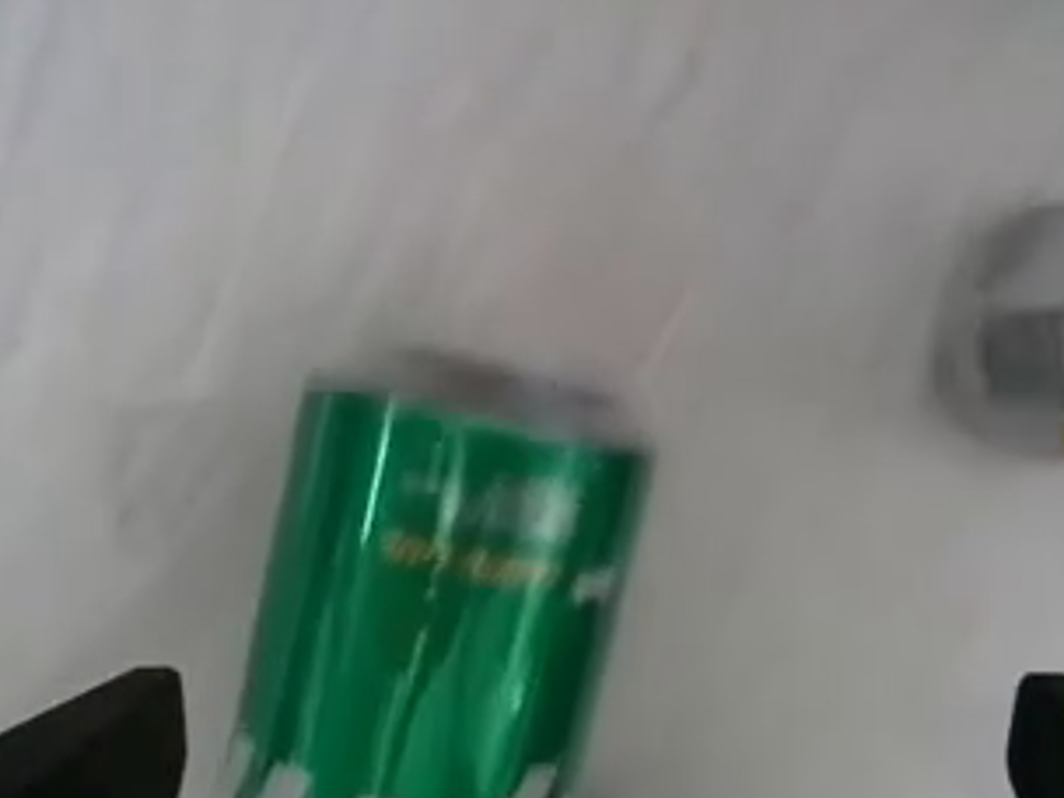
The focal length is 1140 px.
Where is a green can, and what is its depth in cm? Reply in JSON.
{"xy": [428, 712], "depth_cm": 18.1}
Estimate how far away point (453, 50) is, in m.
0.23
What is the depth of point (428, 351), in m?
0.23
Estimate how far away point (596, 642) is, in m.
0.19
